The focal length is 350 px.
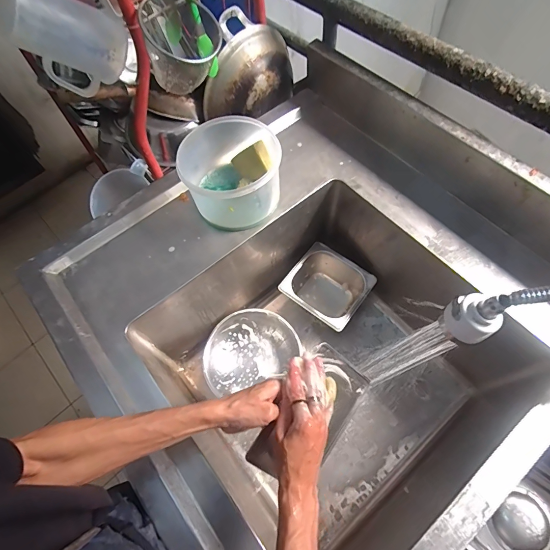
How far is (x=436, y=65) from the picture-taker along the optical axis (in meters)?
0.598

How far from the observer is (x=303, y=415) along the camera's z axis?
40.9cm

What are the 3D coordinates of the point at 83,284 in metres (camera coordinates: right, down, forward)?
(-0.347, 0.018, 0.634)

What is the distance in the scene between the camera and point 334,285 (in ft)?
3.039

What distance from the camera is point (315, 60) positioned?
760mm

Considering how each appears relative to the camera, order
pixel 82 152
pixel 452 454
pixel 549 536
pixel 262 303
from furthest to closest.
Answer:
pixel 82 152
pixel 262 303
pixel 452 454
pixel 549 536

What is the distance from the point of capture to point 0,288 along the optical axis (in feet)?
5.082

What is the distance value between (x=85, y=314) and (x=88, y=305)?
19 millimetres

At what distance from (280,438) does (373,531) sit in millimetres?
420

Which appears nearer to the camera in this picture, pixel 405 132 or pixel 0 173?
pixel 405 132

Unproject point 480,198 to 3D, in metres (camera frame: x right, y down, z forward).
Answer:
(0.362, -0.135, 0.619)

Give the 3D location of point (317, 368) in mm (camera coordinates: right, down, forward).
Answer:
(55, 123, 460)

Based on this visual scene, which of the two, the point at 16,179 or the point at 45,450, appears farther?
the point at 16,179

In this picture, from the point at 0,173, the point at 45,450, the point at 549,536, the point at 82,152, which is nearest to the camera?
the point at 45,450

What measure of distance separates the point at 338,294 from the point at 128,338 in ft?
1.728

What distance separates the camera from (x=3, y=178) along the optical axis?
54.60 inches

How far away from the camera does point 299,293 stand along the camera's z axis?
90.8 centimetres

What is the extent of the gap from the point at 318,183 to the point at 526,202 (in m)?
0.354

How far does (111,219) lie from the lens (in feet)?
2.207

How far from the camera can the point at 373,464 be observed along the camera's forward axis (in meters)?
0.741

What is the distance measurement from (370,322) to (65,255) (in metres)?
0.679

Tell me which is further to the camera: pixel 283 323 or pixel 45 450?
pixel 283 323
